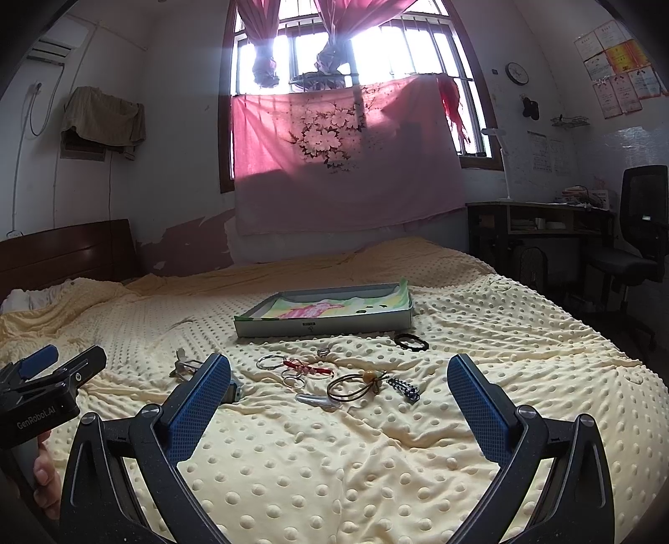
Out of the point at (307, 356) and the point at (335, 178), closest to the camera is the point at (307, 356).
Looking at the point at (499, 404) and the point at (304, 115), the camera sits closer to the point at (499, 404).
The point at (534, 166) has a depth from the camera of 118.2 cm.
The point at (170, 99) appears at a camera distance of 122.1 cm.
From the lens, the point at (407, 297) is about 53.5 cm away.
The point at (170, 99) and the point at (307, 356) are 205.3 cm apart.
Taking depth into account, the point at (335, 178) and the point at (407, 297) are 99.3 cm apart.
